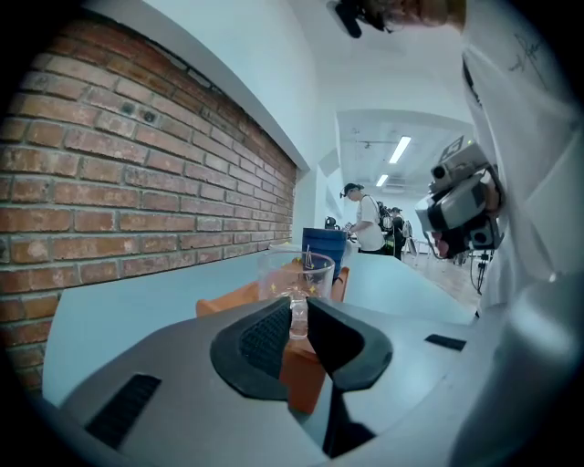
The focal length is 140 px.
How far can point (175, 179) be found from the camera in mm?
321

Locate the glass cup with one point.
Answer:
(297, 273)

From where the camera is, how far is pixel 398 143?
87.43 inches

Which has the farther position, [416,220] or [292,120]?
[416,220]

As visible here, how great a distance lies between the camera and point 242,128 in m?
0.530

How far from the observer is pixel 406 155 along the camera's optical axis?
2.732m

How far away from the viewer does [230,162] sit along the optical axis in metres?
0.512

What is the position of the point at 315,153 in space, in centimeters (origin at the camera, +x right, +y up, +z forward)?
(17.6, 68.2, 109.0)

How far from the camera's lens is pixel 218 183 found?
1.553ft

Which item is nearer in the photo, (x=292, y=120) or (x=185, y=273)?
(x=185, y=273)

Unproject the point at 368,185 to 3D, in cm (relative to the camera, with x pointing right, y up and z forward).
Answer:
(266.7, 171.1, 454.3)

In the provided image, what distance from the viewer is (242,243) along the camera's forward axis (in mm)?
626

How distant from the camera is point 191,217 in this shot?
0.387 meters

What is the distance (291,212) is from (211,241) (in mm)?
751

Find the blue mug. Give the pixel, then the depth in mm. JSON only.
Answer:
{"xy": [324, 247], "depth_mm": 195}

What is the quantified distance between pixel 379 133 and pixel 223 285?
3.430m

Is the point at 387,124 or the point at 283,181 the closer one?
the point at 283,181

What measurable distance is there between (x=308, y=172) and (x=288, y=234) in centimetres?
55.4

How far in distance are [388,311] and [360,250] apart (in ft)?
4.185
